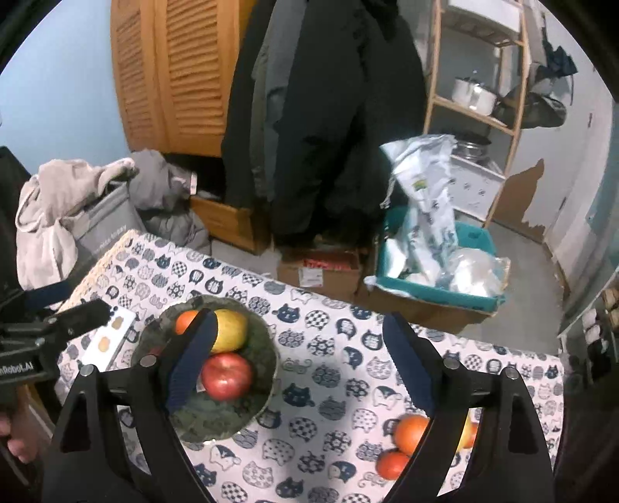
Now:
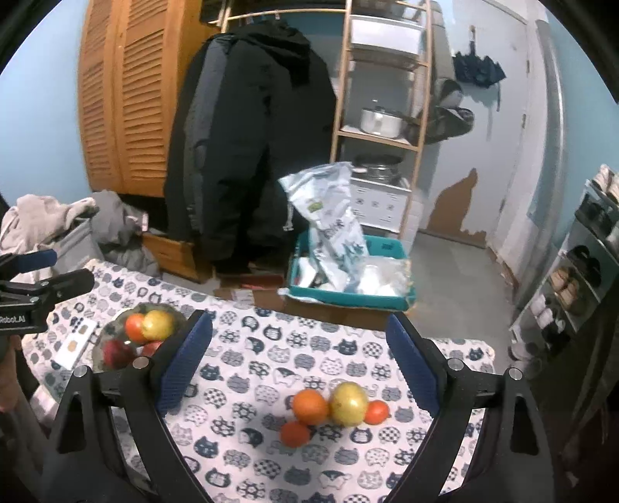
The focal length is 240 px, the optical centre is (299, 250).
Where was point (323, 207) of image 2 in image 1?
[427, 186]
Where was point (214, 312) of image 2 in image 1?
[296, 310]
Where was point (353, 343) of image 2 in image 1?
[456, 355]
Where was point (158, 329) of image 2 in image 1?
[231, 337]
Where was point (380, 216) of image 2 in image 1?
[469, 200]
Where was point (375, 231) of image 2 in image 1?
[462, 216]
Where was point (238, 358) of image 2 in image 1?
[334, 377]
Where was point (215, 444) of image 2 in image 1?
[300, 482]
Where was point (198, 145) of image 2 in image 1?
[272, 95]
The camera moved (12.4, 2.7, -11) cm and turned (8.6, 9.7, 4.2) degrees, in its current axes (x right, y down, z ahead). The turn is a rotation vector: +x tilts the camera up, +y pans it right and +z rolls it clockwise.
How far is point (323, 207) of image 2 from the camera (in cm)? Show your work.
In image 1: (427, 186)
Lens distortion: too large to triangulate
Depth by eye ≈ 62.2 cm
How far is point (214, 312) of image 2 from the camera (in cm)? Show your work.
In image 1: (296, 310)
Lens distortion: too large to triangulate
Depth by eye ≈ 48.6 cm
